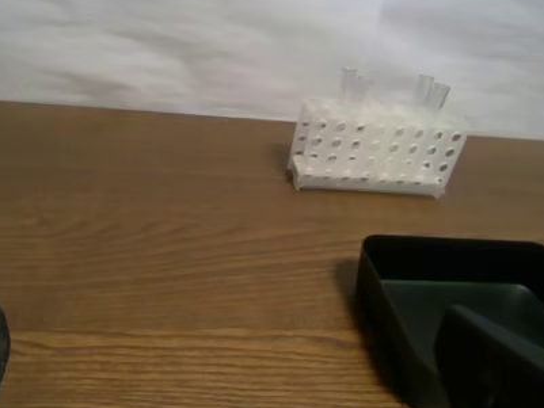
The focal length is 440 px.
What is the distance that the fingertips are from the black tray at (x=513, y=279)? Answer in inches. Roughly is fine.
16

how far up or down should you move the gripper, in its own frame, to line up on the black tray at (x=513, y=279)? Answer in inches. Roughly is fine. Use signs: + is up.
-7

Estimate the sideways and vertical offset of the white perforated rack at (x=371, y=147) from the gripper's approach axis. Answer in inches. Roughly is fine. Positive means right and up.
+6, -5

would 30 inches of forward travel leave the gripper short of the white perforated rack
No

